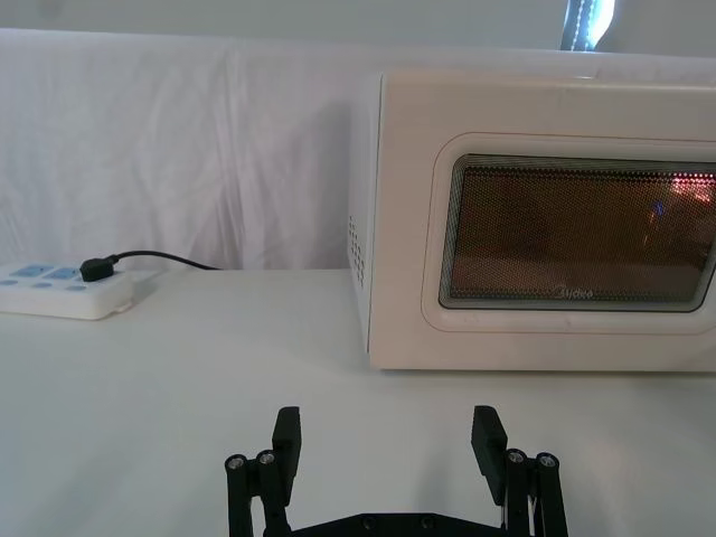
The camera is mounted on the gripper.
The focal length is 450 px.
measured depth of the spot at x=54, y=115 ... 59.0 centimetres
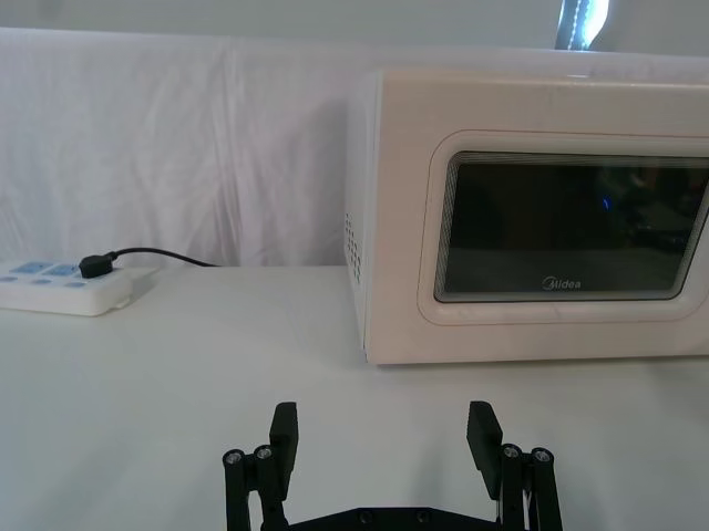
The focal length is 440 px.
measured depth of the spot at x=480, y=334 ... 38.0 centimetres
